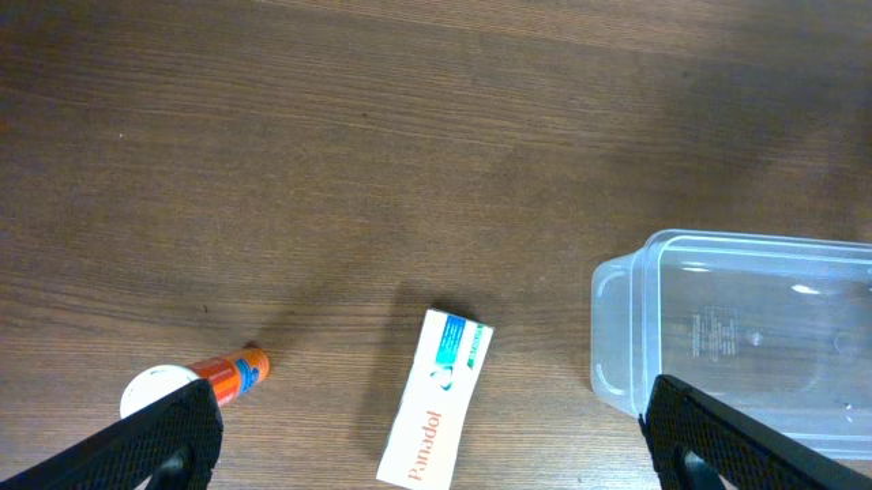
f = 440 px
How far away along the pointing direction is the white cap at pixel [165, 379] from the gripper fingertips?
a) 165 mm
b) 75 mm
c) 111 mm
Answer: b) 75 mm
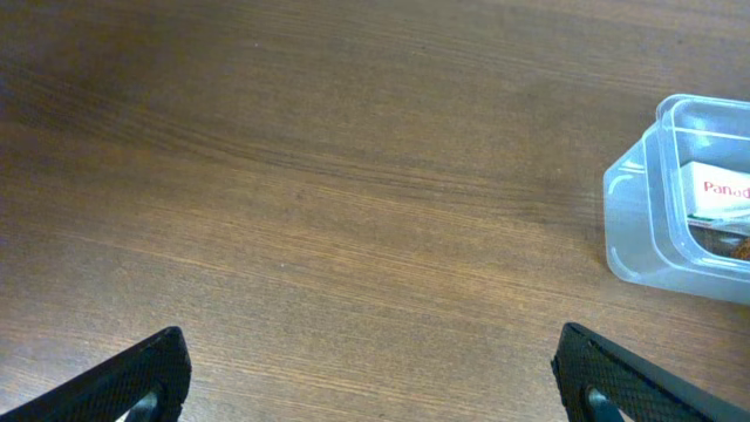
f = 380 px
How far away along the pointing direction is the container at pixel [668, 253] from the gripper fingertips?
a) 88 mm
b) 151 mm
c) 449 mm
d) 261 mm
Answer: b) 151 mm
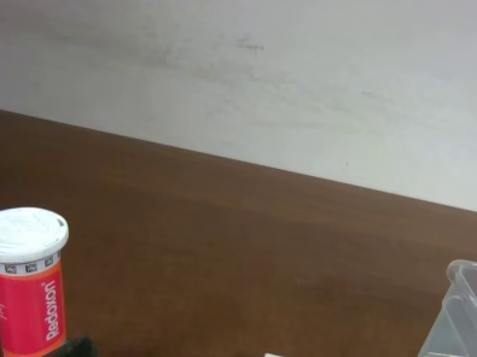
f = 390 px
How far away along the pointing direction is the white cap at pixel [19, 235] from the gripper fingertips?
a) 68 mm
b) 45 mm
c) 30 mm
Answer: a) 68 mm
